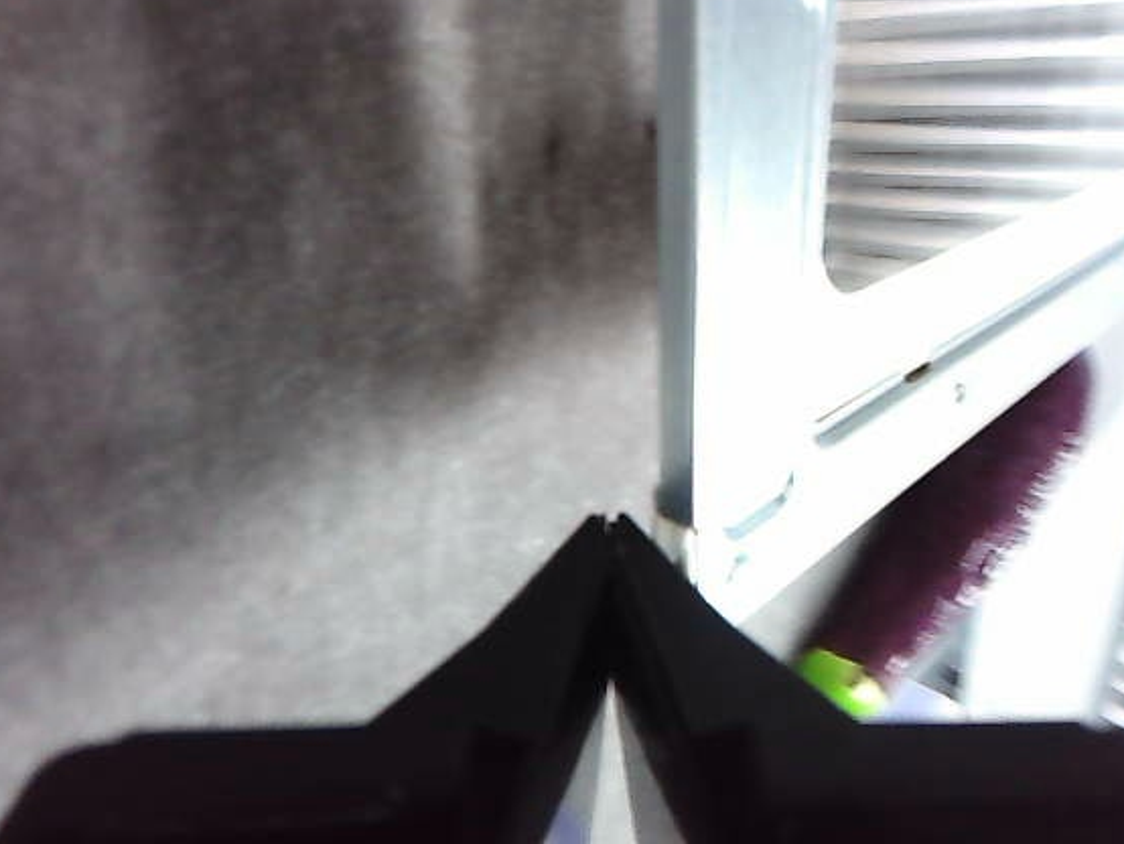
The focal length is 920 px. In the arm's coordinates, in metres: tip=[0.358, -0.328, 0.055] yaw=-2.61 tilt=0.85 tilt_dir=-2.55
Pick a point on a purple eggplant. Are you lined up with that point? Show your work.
Purple eggplant: at (960, 522)
Where the gripper would land if it went straight down: (429, 493)
Error right in the image ≈ 0.181 m
Error up in the image ≈ -0.071 m
Image right, in the arm's axes = (cos(yaw), sin(yaw)) = (cos(-2.61), sin(-2.61)) = (-0.862, -0.507)
Image up, in the arm's axes = (-sin(yaw), cos(yaw)) = (0.507, -0.862)
Move = error right × image right + error up × image up = 0.181 × (-0.862, -0.507) + (-0.071) × (0.507, -0.862) = (-0.192, -0.031) m
Target = tip + move = (0.358, -0.328) + (-0.192, -0.031) = (0.166, -0.359) m
Length of the move = √((-0.192)² + (-0.031)²) = 0.194 m
Lined up (within 0.02 m)? 0.194 ≥ 0.02, so no
